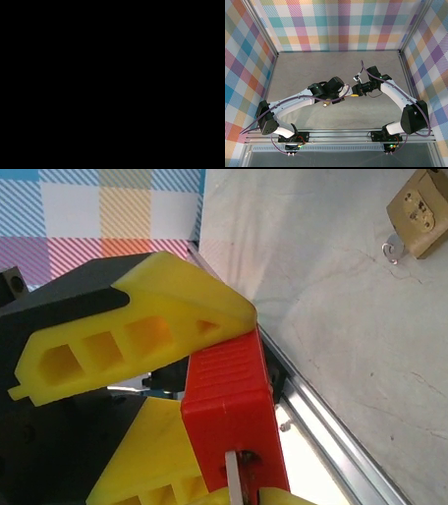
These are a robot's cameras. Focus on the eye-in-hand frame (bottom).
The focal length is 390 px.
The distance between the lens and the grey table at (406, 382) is 287 mm.
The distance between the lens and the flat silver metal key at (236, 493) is 78 mm.
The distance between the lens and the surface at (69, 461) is 138 mm.
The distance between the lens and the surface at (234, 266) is 574 mm.
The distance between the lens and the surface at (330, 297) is 367 mm.
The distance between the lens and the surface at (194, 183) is 716 mm.
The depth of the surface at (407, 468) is 290 mm.
